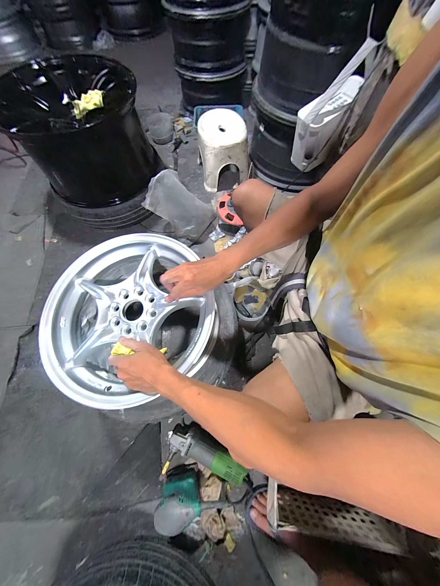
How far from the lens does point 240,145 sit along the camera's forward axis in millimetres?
842

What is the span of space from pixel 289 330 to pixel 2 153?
179.5cm

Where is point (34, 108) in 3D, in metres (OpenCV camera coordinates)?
(-0.639, -0.636, 0.638)

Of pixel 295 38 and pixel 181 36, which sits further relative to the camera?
pixel 181 36

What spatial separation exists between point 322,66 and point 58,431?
60.67 inches

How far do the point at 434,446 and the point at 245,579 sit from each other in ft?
2.55

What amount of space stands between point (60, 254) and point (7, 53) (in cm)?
151.0

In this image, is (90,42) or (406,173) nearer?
(406,173)

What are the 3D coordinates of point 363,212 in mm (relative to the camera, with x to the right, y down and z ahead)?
(186, -105, 240)

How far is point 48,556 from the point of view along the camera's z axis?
53.1cm

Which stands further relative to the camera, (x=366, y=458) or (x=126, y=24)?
(x=126, y=24)

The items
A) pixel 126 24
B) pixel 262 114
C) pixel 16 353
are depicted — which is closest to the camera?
pixel 16 353

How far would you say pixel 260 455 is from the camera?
229 millimetres

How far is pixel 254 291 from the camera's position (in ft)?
2.50

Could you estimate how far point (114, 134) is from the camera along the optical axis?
67.7 centimetres

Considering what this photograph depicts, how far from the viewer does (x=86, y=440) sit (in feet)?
2.04

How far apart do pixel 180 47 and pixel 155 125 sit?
0.35m

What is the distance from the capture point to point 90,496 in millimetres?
576

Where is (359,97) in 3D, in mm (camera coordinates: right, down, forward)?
(384, -536, 508)

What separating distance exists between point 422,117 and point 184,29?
1.32m

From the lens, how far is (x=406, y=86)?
0.18 metres

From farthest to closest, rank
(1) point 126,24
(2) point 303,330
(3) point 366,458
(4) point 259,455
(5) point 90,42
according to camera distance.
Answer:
(1) point 126,24, (5) point 90,42, (2) point 303,330, (4) point 259,455, (3) point 366,458

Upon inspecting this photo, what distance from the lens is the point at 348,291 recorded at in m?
0.28
